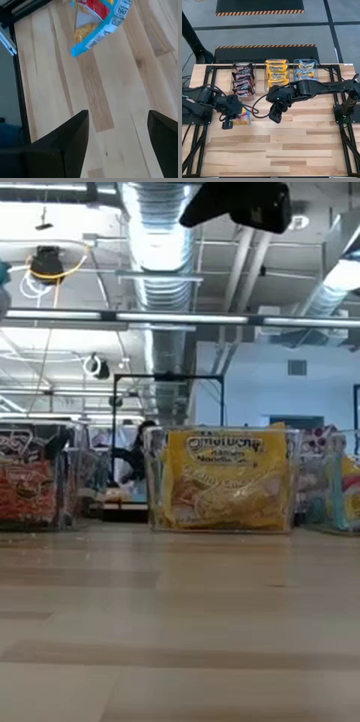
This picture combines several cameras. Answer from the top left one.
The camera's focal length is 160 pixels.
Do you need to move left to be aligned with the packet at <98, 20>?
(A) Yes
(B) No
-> (A)
